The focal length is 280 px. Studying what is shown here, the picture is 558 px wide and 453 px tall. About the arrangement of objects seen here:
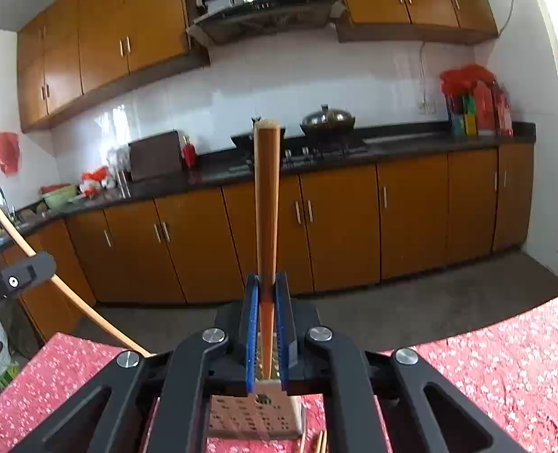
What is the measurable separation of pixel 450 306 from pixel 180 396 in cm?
152.0

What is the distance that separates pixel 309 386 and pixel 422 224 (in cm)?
148.3

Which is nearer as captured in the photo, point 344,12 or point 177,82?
point 344,12

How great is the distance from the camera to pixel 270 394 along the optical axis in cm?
22.0

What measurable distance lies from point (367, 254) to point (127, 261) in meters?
1.39

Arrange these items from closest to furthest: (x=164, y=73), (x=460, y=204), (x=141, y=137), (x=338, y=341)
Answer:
(x=338, y=341), (x=460, y=204), (x=164, y=73), (x=141, y=137)

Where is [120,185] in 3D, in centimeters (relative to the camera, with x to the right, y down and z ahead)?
(-114.7, -28.8, 176.9)

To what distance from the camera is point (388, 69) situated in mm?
1555

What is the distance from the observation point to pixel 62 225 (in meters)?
1.41

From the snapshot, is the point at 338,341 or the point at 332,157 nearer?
the point at 338,341

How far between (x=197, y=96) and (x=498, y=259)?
2.32m

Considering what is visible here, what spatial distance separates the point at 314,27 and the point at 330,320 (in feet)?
5.86

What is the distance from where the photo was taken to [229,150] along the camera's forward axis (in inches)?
70.64

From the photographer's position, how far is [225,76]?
1.63m

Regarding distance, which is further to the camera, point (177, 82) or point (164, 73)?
point (177, 82)

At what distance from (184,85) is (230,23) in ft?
2.04

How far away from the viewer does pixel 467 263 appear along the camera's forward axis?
1484mm

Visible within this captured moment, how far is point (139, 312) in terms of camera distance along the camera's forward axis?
5.233 feet

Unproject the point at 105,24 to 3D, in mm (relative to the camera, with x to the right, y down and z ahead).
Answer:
(-1099, -1275, 1148)

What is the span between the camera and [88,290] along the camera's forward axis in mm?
1577

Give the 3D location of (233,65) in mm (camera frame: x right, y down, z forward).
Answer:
(-296, -1066, 1598)

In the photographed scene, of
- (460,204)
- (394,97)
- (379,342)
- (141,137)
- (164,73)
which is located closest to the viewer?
(379,342)

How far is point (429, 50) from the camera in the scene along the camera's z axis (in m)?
1.47
